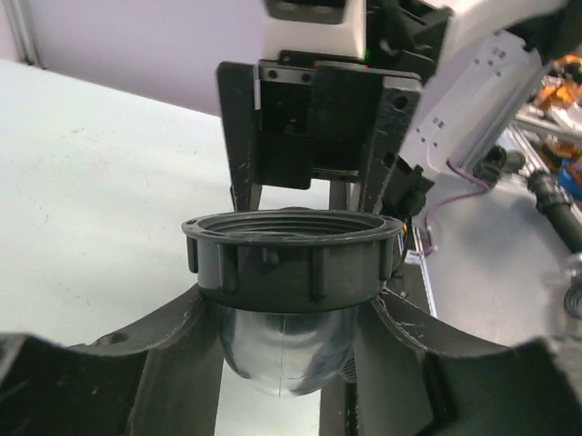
- Point <75, 290> — depth? No need to be exact.
- 41 cm
- What distance is point <324, 335> from the camera at? No need to be exact.
- 10 cm
- Give me the depth of point <470, 171>. No need to be exact.
- 82 cm
- In three-dimensional space, how far apart are point <75, 290> and point <347, 414>? No need to be exact.
- 34 cm
